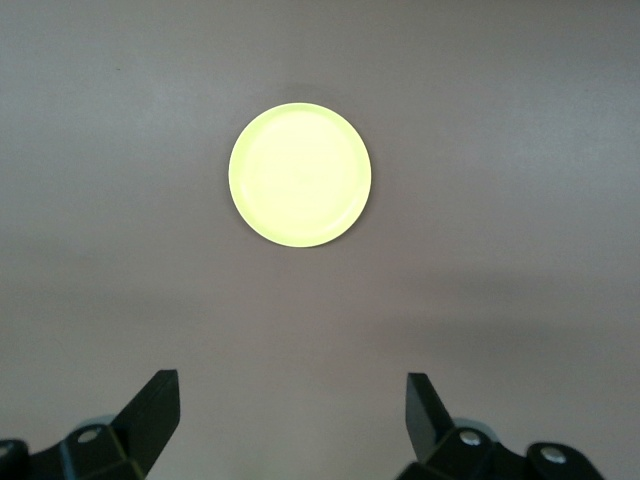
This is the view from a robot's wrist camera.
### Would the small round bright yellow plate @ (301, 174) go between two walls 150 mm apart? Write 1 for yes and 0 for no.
0

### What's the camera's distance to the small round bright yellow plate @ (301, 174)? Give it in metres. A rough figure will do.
0.51 m.

